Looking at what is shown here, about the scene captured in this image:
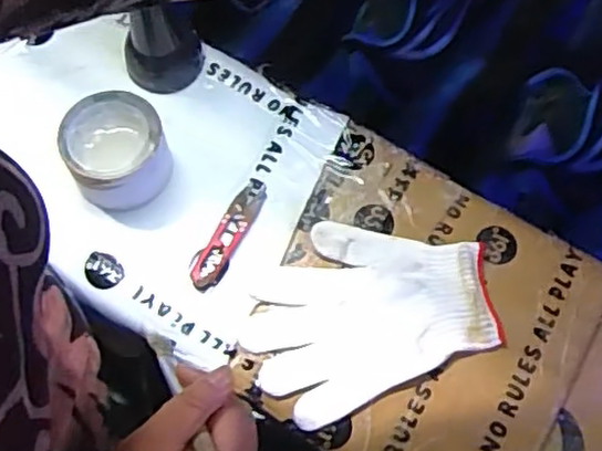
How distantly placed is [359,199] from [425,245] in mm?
69

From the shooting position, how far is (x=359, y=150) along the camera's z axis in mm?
626

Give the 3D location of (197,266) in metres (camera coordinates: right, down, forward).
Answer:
(-0.084, 0.034, 0.583)

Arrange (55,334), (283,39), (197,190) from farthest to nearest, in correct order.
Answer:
1. (283,39)
2. (197,190)
3. (55,334)

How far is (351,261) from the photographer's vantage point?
0.582 m

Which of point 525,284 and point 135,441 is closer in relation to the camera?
point 135,441

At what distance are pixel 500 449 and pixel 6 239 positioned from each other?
0.391 metres

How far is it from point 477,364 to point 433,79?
293 mm

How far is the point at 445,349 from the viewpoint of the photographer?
1.807 feet

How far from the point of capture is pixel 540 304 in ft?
1.893

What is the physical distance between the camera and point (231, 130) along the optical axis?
63.4 cm

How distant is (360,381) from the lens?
1.791ft

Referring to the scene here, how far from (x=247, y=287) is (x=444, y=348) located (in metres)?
0.160

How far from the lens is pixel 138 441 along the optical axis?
0.410m

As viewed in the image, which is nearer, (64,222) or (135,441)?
(135,441)

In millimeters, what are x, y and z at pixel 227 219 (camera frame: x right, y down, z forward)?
(-61, -5, 597)

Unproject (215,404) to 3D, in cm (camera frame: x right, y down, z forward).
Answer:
(-5.0, 10.3, 41.6)

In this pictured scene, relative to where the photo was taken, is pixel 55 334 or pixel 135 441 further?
pixel 55 334

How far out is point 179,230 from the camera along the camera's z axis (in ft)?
1.962

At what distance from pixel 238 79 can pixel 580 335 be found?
362mm

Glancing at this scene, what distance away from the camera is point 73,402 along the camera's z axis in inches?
17.59

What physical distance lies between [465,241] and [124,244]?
28.2 cm

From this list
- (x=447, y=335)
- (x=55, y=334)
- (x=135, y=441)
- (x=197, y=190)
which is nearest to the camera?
(x=135, y=441)
